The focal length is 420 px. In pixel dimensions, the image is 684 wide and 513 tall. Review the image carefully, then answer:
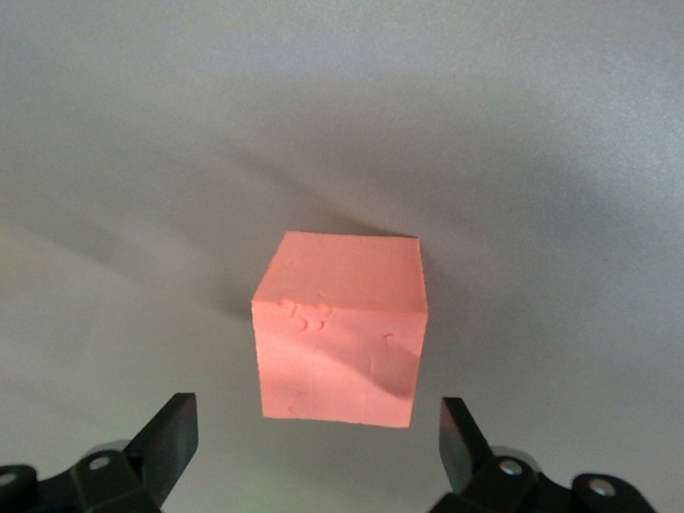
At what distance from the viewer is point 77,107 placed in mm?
178

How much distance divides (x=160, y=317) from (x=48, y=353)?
86 millimetres

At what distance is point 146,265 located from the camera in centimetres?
21.5

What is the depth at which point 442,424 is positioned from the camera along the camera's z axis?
0.147 m

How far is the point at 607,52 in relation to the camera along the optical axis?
0.150 meters

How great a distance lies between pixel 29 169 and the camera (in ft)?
0.636

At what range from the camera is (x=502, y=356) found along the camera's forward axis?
0.725 feet

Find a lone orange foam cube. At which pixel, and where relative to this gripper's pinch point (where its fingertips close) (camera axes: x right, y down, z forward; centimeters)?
[343, 325], offset (1.0, -3.9, -1.5)

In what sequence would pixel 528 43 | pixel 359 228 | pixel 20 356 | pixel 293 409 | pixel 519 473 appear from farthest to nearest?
pixel 20 356 → pixel 359 228 → pixel 293 409 → pixel 528 43 → pixel 519 473

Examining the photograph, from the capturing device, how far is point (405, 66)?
0.159m

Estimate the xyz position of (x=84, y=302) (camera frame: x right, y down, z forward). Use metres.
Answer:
(-0.146, 0.023, 0.231)

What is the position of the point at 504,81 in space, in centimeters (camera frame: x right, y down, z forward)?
(6.1, -6.9, 15.8)

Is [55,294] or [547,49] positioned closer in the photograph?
[547,49]

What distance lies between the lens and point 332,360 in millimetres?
157

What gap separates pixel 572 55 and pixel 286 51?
0.351 ft

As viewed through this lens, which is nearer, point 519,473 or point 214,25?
point 519,473

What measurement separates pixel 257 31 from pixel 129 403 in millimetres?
237

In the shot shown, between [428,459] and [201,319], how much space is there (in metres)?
0.169
